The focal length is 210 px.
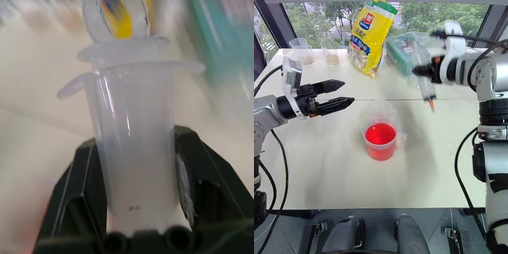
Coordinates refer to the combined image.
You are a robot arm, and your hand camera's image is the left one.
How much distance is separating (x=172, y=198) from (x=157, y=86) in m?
0.044

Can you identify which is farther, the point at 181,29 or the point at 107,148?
the point at 181,29

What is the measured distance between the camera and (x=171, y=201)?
84mm

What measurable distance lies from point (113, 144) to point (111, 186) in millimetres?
17

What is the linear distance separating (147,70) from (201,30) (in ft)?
0.760

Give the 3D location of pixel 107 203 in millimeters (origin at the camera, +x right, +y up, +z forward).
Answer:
(-8, -31, 85)

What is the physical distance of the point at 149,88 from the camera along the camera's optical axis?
0.075 m

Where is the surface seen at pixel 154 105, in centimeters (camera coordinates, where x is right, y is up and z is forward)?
(1.0, 0.8, 7.6)

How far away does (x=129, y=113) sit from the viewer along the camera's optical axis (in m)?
0.076

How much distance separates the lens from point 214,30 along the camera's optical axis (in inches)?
10.33

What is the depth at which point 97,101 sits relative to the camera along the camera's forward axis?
0.079 m

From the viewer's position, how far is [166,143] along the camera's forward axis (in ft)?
0.263

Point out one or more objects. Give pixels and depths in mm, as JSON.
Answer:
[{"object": "barrel", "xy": [134, 158], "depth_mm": 78}]

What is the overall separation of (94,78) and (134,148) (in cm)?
3.0

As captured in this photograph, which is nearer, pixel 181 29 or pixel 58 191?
pixel 58 191

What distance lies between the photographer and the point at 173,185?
3.29 inches

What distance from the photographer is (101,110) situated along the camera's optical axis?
7.9 centimetres
